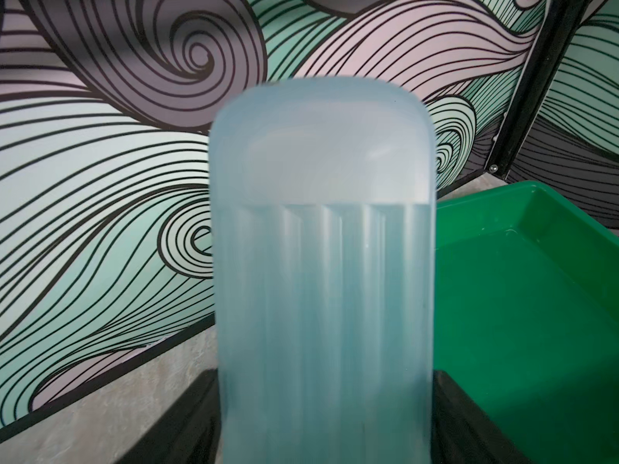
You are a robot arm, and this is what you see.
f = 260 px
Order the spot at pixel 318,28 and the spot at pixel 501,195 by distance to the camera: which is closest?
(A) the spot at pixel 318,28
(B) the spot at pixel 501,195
A
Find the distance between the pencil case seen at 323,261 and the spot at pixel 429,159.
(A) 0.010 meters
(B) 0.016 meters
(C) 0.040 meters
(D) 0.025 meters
C
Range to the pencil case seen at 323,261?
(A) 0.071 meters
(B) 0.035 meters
A
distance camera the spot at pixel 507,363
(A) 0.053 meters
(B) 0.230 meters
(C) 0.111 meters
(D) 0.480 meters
B
